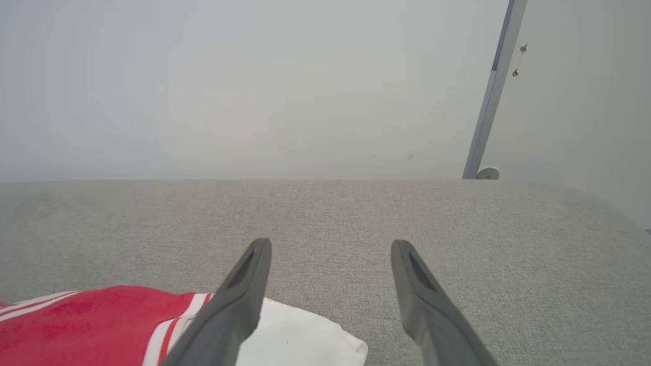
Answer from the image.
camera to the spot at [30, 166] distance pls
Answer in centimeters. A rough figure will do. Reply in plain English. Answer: That's 55 cm.
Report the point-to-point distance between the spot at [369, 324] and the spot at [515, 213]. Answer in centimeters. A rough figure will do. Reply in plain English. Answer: Straight line: 21 cm.
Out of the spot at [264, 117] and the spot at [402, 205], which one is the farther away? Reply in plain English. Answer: It would be the spot at [264, 117].
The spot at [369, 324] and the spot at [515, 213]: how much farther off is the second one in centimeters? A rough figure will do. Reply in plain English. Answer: About 11 cm.
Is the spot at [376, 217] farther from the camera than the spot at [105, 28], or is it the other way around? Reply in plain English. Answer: The spot at [105, 28] is deeper.
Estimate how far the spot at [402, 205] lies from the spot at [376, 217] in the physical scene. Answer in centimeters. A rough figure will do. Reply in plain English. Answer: About 4 cm, straight-line.
